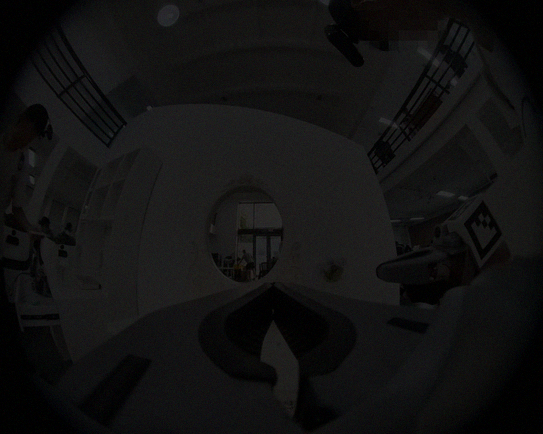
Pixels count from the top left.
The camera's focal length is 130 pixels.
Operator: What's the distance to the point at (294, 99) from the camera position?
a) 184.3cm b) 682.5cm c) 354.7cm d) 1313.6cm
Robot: c
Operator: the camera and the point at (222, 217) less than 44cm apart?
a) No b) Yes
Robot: a
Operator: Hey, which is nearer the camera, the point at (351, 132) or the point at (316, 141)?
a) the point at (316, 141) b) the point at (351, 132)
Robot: a
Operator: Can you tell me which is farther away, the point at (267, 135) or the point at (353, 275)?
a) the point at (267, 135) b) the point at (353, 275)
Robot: a
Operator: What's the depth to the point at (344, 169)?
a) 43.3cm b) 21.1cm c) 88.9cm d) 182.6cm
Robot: c
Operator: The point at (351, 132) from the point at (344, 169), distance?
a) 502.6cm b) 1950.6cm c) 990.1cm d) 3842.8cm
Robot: a
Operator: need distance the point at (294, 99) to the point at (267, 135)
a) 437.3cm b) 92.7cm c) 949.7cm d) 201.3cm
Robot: a
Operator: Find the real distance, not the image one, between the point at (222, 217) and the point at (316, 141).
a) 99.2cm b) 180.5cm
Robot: a
